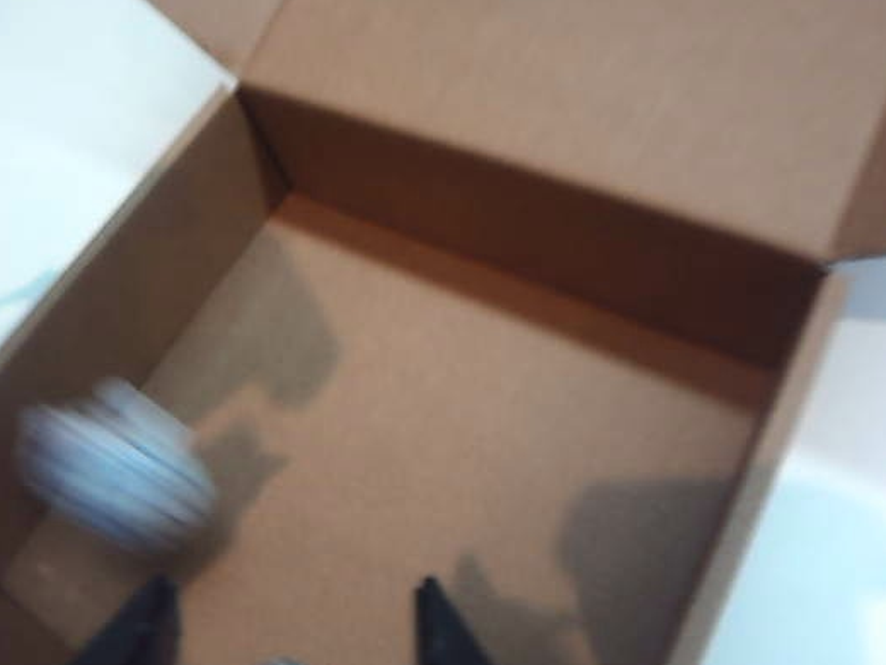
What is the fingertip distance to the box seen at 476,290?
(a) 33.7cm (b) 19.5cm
b
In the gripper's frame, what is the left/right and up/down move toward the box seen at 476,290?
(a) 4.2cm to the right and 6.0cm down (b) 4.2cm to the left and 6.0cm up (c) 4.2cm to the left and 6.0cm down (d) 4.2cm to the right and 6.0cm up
a
